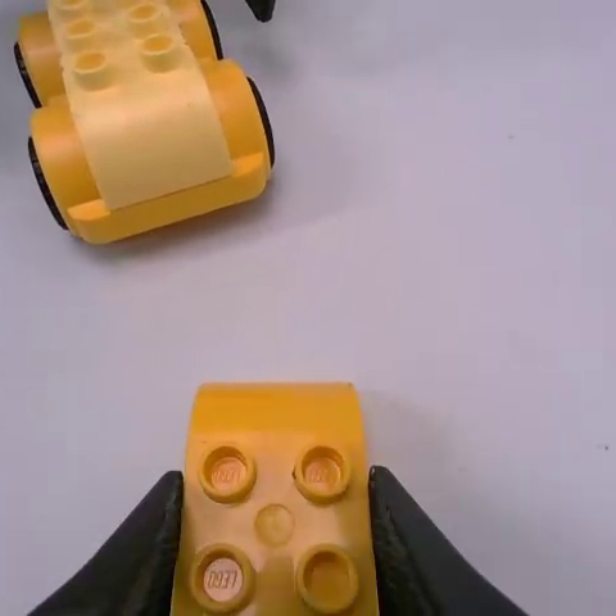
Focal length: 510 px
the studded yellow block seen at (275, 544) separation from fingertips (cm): 1.5
